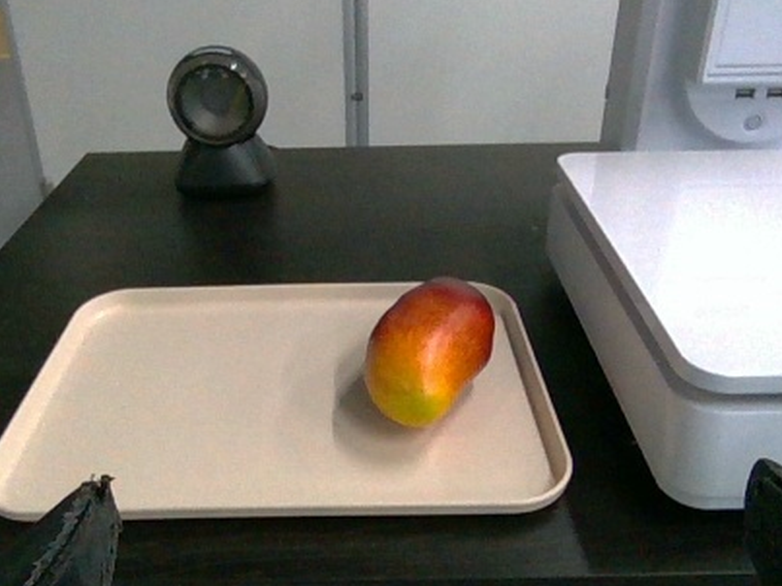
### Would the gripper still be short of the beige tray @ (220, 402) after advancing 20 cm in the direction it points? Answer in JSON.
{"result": true}

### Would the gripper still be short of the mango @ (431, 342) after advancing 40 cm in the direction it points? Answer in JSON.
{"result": false}

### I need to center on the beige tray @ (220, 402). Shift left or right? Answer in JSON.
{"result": "left"}

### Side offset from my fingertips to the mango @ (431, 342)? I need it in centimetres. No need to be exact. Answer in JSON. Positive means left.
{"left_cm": -3}

